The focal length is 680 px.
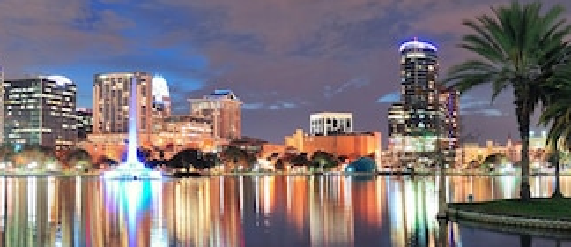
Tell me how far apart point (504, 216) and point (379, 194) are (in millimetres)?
36332

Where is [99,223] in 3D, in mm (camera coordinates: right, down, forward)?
(-9871, 5354, 37201)

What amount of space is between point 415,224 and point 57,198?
129 ft

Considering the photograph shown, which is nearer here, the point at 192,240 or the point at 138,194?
the point at 192,240

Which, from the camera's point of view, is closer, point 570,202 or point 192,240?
point 192,240

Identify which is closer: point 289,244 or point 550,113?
point 289,244

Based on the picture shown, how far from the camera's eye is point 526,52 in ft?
127

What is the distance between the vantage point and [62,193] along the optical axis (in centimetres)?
7451

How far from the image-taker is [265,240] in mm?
28445

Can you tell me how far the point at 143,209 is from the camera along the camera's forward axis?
4823 cm

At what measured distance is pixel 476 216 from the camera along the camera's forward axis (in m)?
33.8

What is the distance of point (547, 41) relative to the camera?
128ft

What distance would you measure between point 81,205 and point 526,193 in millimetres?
32653

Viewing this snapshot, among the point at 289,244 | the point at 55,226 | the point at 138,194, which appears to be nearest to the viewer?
the point at 289,244

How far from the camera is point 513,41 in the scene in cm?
3878

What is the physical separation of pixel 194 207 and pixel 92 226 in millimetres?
15195

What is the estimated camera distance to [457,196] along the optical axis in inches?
2592

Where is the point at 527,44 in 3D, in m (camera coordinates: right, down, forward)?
(14.03, -4.55, 38.33)

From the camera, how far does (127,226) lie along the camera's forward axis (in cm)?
3482

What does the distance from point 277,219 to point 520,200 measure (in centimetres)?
1416

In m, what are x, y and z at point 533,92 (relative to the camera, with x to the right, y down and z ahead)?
(15.04, -1.89, 40.08)

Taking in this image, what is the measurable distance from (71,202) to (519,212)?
126 feet

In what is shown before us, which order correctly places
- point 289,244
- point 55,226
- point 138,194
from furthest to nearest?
1. point 138,194
2. point 55,226
3. point 289,244
